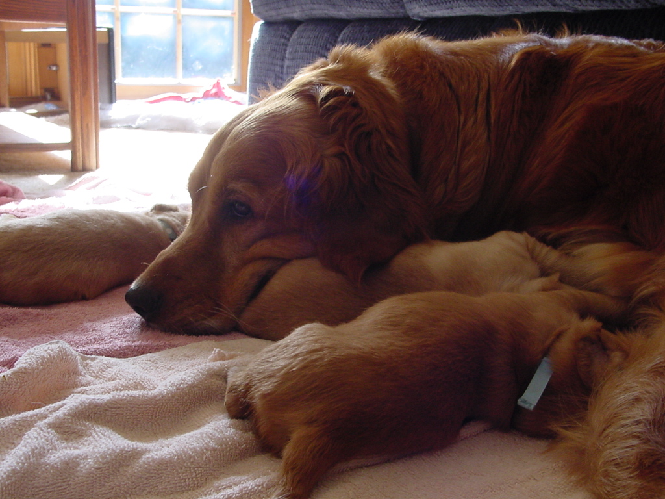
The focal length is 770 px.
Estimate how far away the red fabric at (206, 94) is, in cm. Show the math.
Edge pixels: (146, 99), (245, 100)
True size ≈ 36.3 cm
Apparent size = sqrt((245 - 146)^2 + (100 - 99)^2) = 99 px
Distance = focal length * true size / apparent size = 770 * 36.3 / 99 = 282.3 cm
